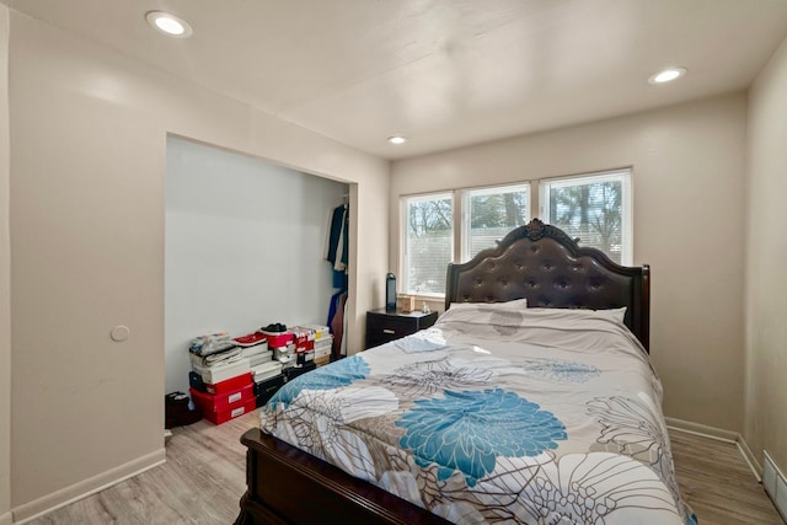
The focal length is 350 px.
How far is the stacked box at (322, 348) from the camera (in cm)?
380.5
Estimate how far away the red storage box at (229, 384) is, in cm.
281.0
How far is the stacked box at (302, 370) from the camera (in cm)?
342.0
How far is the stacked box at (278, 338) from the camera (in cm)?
332.6
